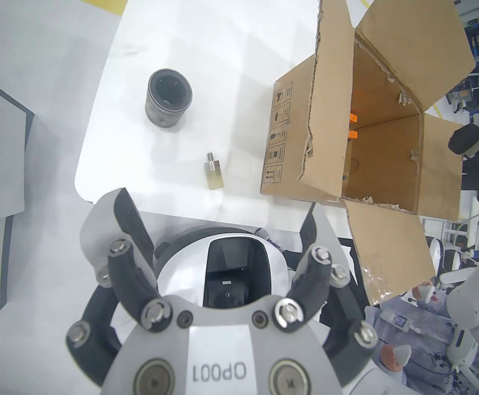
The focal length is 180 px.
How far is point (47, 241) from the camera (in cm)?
66.5
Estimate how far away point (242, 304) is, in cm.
78.6
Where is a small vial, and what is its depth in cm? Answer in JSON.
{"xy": [213, 173], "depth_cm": 29.5}
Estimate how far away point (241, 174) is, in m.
0.342
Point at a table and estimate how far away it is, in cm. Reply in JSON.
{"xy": [224, 56], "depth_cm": 31.2}
